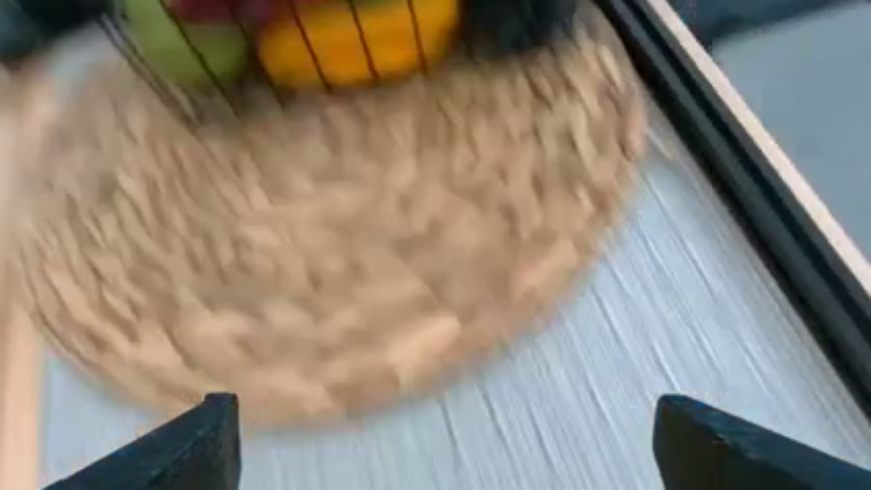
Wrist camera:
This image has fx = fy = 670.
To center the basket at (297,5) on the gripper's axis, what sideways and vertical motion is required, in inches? left: 2 in, up: 3 in
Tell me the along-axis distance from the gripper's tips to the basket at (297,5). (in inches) 10 in
